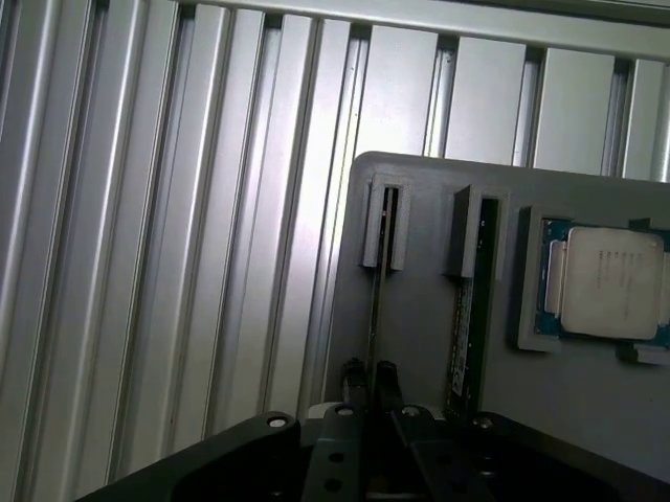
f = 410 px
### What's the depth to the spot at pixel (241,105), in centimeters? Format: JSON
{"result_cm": 18.6}

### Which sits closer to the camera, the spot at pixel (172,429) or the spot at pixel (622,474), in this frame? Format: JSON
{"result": "spot at pixel (622,474)"}

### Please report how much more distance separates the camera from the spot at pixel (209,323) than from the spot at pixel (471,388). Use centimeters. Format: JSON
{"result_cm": 3.0}

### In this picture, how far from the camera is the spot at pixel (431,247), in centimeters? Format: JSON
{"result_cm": 17.4}

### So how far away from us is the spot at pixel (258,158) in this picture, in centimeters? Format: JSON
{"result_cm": 18.6}

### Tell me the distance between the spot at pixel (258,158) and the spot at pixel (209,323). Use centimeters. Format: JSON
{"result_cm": 7.7}

